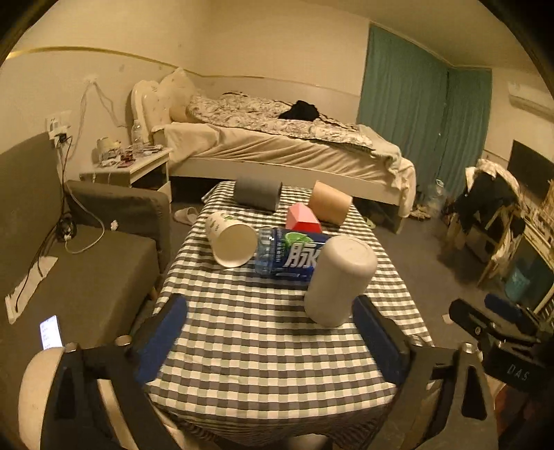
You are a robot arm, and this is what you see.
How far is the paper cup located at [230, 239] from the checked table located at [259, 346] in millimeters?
I'd say 153 millimetres.
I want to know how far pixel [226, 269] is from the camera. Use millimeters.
It's about 316 millimetres away.
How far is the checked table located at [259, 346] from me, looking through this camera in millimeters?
Its depth is about 218 millimetres.
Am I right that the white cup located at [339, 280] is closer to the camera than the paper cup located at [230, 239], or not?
Yes
